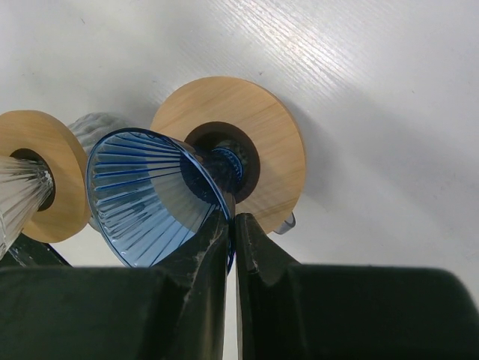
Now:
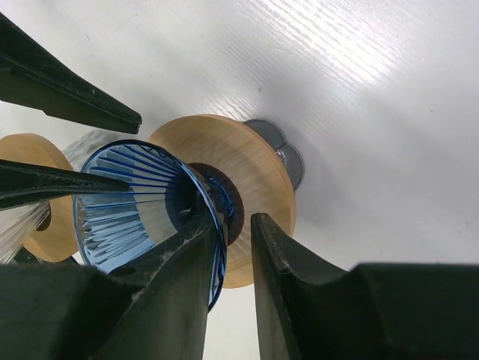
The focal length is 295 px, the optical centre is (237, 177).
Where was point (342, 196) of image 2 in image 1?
[336, 170]
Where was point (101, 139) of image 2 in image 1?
[100, 121]
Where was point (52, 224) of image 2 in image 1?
[56, 202]
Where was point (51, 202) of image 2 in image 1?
[56, 178]
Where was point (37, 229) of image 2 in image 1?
[39, 209]
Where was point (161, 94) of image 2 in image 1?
[161, 78]
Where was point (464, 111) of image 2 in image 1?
[439, 91]
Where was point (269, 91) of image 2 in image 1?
[269, 75]
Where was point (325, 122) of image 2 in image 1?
[321, 103]
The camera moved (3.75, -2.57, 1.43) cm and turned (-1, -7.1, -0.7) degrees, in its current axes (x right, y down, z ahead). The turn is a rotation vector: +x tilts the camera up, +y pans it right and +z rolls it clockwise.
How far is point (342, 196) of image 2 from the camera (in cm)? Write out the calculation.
Same point in image 1: (336, 170)
Lens distortion: small
With the camera's turn undone = (336, 170) rotated by (1, 7.1, 0.7) degrees = (379, 166)
Shift in x = 379 - 342 = 37 px
Pixels from centre = 379 - 237 = 142 px
Depth = (focal length * move right - pixels from centre * move ahead) / shift = (295 * 3.75 - 142 * 1.43) / 37 = (1106.25 - 203.06) / 37 = 903.19 / 37 = 24.4 cm
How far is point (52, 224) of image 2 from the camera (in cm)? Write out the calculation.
Same point in image 1: (56, 202)
Lens distortion: small
With the camera's turn undone = (56, 202) rotated by (1, 7.1, 0.7) degrees = (103, 194)
Shift in x = 103 - 52 = 51 px
Pixels from centre = 103 - 237 = -134 px
Depth = (focal length * move right - pixels from centre * move ahead) / shift = (295 * 3.75 - (-134) * 1.43) / 51 = (1106.25 - (-191.62)) / 51 = 1297.87 / 51 = 25.4 cm
